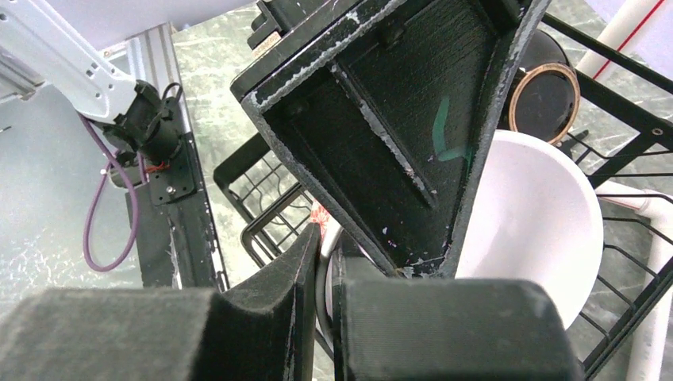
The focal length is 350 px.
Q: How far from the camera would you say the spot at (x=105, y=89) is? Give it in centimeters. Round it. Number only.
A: 40
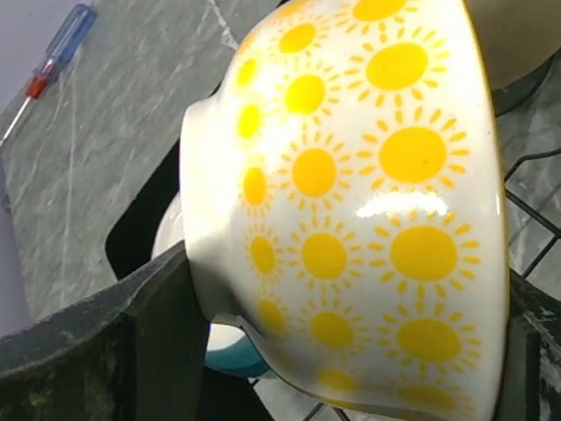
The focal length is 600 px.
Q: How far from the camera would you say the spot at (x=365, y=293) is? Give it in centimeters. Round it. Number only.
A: 10
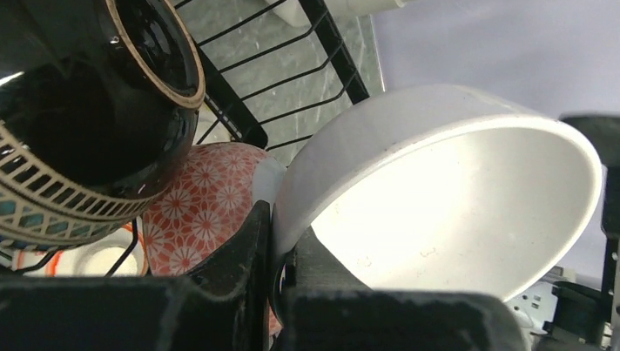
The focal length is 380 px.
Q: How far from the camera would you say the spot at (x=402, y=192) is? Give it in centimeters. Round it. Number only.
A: 17
